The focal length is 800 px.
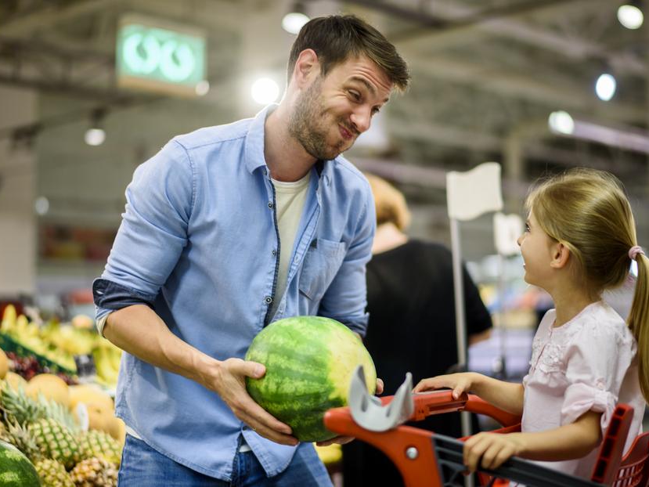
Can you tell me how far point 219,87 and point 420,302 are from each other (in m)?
12.4

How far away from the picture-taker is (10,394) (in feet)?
8.22

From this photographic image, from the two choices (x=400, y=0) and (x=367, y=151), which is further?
(x=400, y=0)

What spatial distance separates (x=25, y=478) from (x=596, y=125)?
9.29 m

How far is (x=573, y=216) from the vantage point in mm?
1693

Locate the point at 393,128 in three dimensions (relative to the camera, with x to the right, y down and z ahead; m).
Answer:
(1.70, -2.85, 19.74)

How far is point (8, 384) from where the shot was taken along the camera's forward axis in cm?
257

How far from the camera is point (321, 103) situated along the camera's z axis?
70.0 inches

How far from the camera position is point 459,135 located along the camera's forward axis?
21002 millimetres

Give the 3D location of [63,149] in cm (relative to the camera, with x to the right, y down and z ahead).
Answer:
(-656, -235, 2009)

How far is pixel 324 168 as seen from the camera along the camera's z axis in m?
1.96

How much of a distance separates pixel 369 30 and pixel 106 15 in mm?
13068

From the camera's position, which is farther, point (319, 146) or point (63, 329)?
point (63, 329)

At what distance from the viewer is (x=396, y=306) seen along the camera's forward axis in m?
3.80

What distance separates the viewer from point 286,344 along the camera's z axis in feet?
5.17

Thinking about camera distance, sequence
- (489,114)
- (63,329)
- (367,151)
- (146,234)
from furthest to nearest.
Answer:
(489,114) > (367,151) > (63,329) > (146,234)

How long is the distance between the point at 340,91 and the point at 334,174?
12.4 inches

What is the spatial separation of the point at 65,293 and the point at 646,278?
15.1 metres

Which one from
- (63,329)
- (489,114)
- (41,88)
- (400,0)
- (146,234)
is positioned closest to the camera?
(146,234)

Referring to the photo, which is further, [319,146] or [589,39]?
[589,39]

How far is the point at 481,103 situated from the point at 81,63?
968cm

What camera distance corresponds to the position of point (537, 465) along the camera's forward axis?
1242mm

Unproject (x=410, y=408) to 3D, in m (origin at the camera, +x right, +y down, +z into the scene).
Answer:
(0.14, 0.26, 1.28)
